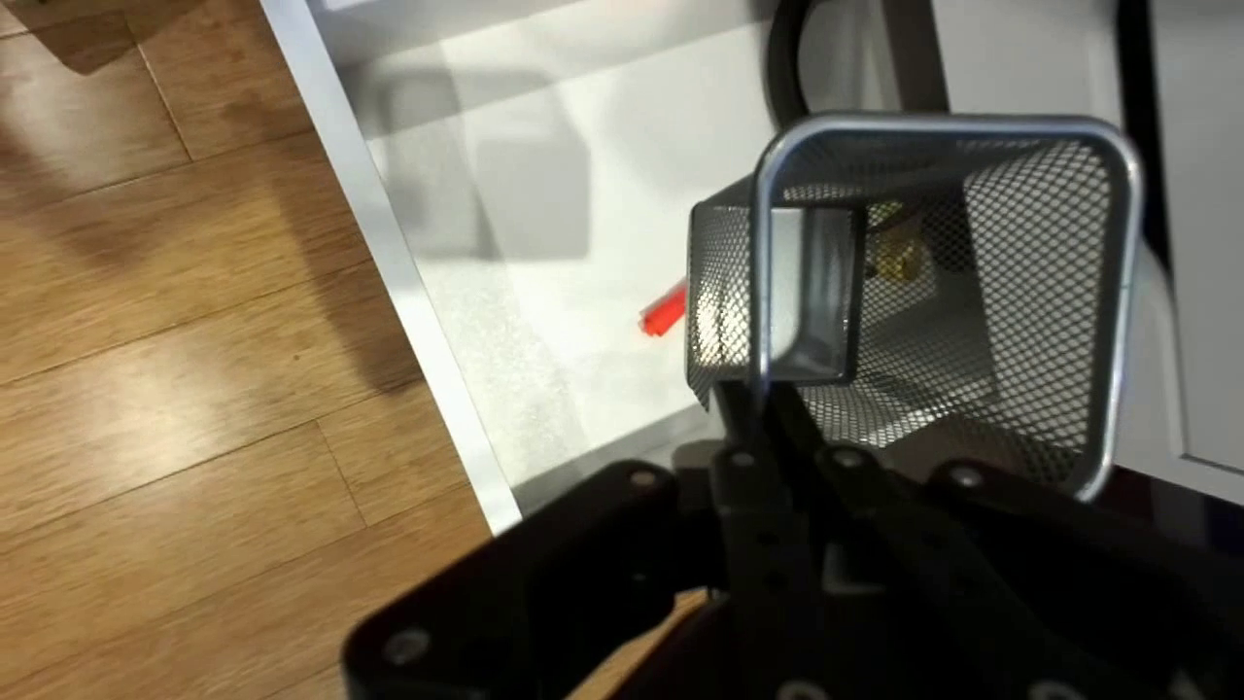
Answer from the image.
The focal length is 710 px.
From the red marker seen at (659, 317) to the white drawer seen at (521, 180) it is 130 mm.
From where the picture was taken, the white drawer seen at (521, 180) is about 452 mm away.
